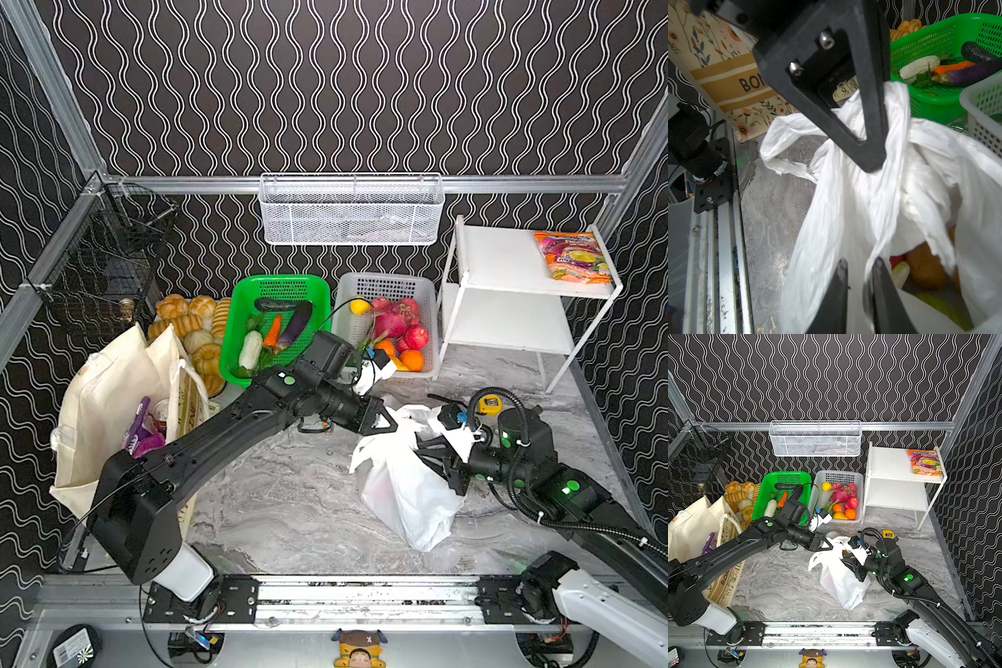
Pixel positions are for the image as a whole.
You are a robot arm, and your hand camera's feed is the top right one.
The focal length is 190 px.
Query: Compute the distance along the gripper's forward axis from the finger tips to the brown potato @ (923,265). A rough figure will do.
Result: 8cm forward.
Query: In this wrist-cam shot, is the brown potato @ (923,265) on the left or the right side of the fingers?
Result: I'm going with right.
